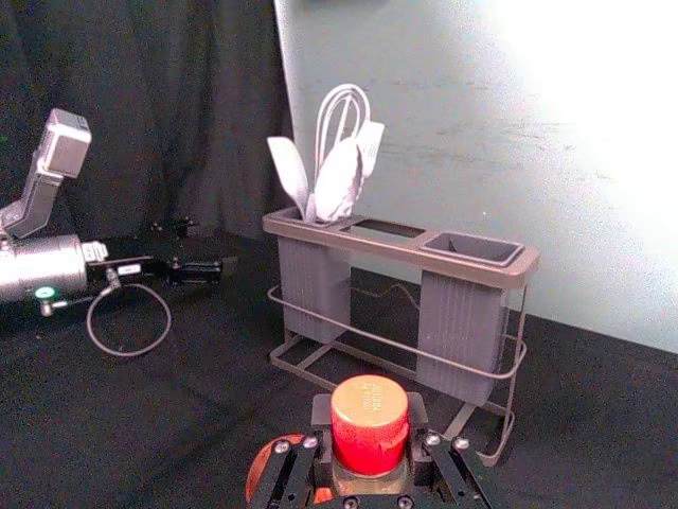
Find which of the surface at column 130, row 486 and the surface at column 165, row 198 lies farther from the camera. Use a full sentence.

Comparing how far the surface at column 130, row 486 and the surface at column 165, row 198 are from the camera, the farther is the surface at column 165, row 198.

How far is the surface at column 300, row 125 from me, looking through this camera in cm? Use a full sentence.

From where the picture was taken, the surface at column 300, row 125 is about 103 cm away.

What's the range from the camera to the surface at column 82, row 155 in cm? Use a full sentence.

The distance between the lens and the surface at column 82, row 155 is 34 cm.

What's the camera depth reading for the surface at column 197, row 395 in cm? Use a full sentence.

From the look of it, the surface at column 197, row 395 is 40 cm from the camera.

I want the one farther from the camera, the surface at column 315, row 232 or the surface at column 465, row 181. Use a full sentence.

Ranking the surface at column 315, row 232 and the surface at column 465, row 181 by depth, the farther comes out as the surface at column 465, row 181.

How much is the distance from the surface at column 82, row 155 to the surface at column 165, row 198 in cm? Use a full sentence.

A straight line from the surface at column 82, row 155 to the surface at column 165, row 198 would be 60 cm long.

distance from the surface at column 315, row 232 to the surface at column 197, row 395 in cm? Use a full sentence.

As the crow flies, the surface at column 315, row 232 to the surface at column 197, row 395 is 20 cm.

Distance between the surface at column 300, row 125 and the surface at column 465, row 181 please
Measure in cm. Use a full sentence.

Between the surface at column 300, row 125 and the surface at column 465, row 181, the distance is 44 cm.

